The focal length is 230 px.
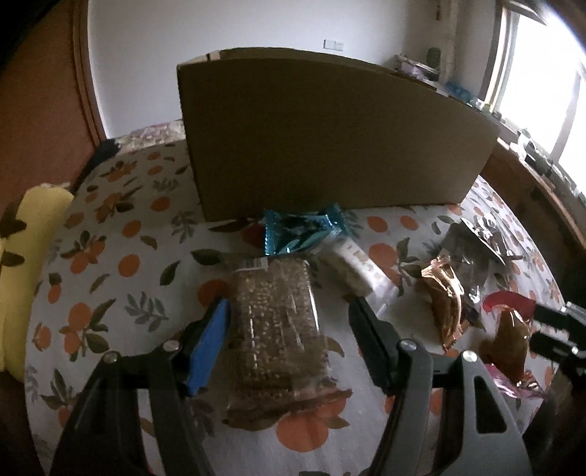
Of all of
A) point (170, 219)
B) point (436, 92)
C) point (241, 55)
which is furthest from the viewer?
point (241, 55)

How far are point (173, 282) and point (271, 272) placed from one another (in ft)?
0.237

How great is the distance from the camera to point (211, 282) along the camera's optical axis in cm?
14.3

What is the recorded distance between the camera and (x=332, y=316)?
13.6 cm

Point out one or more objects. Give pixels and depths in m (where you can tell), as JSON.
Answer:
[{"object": "teal wrapper", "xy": [304, 229], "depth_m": 0.166}, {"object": "open cardboard box", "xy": [330, 139], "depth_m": 0.137}, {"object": "yellow cushion", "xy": [26, 256]}, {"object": "orange-print bedsheet", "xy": [110, 278], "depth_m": 0.132}, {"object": "white bar", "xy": [352, 267], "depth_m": 0.136}]

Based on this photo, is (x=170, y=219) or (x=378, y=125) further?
(x=170, y=219)

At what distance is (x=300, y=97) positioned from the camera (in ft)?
0.358

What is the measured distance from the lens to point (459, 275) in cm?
14.7

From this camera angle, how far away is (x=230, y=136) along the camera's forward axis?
0.121m

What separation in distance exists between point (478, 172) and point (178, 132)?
1028 millimetres

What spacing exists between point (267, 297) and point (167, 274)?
8.0cm

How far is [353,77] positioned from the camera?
10.1cm

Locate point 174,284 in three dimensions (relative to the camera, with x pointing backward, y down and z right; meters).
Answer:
(-0.138, 0.028, -0.080)

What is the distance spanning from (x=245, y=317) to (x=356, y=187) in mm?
134

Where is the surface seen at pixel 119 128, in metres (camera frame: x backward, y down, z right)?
(-1.311, -0.982, -1.467)

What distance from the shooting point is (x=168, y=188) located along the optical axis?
0.203 meters

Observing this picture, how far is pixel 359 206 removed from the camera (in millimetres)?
201

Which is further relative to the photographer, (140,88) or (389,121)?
(140,88)
